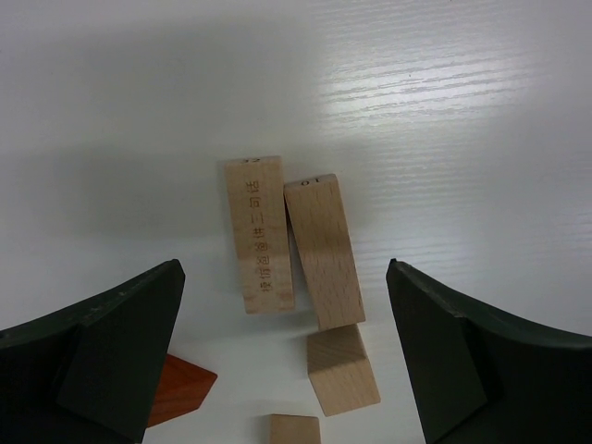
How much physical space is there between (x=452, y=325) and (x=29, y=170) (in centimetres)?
18.9

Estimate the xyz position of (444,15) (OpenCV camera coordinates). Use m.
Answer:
(0.060, -0.086, 0.148)

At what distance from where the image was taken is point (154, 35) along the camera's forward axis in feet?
0.490

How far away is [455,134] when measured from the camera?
165mm

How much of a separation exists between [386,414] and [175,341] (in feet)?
0.442

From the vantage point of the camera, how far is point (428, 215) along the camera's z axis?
0.584 feet

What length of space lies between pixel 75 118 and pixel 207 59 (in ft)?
0.215

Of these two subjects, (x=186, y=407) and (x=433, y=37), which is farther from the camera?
(x=186, y=407)

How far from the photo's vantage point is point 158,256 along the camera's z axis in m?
0.183

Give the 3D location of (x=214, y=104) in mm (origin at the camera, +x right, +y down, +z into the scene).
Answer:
(-38, -52, 159)

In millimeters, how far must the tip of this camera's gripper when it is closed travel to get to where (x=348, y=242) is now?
36

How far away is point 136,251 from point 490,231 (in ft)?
0.587

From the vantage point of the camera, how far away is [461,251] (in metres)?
0.185

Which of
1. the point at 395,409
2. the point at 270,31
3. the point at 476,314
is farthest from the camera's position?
the point at 395,409

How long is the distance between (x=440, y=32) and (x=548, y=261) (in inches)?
5.03

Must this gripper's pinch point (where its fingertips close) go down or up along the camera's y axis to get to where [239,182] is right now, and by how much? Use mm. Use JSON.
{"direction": "up", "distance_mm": 36}

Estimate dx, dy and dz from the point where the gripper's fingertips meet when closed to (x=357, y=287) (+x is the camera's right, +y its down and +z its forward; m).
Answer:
(0.035, 0.013, 0.027)

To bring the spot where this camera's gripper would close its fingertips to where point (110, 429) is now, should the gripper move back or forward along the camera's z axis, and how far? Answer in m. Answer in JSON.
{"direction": "back", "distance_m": 0.057}

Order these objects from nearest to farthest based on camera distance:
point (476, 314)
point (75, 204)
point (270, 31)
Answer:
point (476, 314), point (270, 31), point (75, 204)

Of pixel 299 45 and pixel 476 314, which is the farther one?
pixel 299 45

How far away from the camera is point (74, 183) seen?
0.170m

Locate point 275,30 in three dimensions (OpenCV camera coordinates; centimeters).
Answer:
(-1.0, -8.0, 15.0)

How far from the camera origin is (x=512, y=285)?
0.630 feet

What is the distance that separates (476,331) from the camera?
75 millimetres

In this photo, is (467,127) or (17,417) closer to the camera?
(17,417)

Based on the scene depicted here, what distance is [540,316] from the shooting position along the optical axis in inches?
7.83
